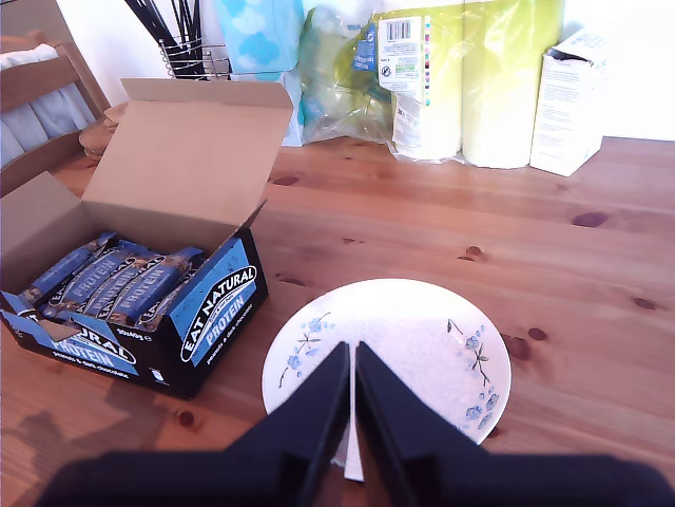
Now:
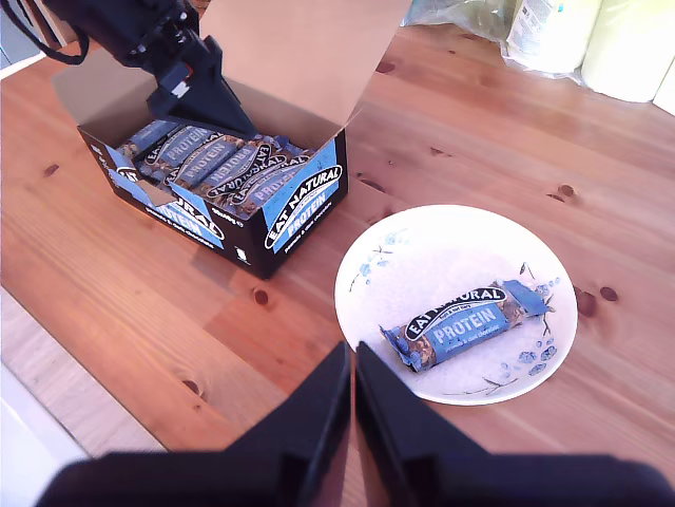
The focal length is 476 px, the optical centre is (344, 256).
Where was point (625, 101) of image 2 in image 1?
[507, 169]
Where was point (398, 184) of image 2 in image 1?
[317, 276]
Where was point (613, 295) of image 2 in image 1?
[541, 334]
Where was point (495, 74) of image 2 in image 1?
[389, 169]
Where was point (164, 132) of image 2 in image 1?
[68, 271]
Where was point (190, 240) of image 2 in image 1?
[103, 375]
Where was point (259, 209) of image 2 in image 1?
[167, 318]
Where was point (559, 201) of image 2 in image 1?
[469, 261]
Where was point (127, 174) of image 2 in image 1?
[27, 317]
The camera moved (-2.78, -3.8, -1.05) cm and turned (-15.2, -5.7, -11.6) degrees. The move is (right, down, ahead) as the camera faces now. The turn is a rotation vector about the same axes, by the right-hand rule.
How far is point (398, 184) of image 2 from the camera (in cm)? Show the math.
Same point in image 1: (317, 276)
Lens distortion: small
Corrected for the turn = (317, 276) rotated by (15.2, 5.7, 11.6) degrees = (374, 148)
Disparity in y = 148 − 184 = -36 px
Pixels from centre = 148 − 256 = -108 px
Depth = (focal length × move down − pixels from centre × move ahead) ÷ disparity = (476 × (-3.8) − (-108) × (-1.05)) ÷ (-36) = (-1808.8 − 113.4) ÷ (-36) = -1922.2 ÷ (-36) = 53.4 cm
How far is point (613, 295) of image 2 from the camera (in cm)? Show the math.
Same point in image 1: (541, 334)
Lens distortion: small
Corrected for the turn = (541, 334) rotated by (15.2, 5.7, 11.6) degrees = (587, 252)
Disparity in y = 252 − 295 = -43 px
Pixels from centre = 252 − 256 = -4 px
Depth = (focal length × move down − pixels from centre × move ahead) ÷ disparity = (476 × (-3.8) − (-4) × (-1.05)) ÷ (-43) = (-1808.8 − 4.2) ÷ (-43) = -1813 ÷ (-43) = 42.2 cm
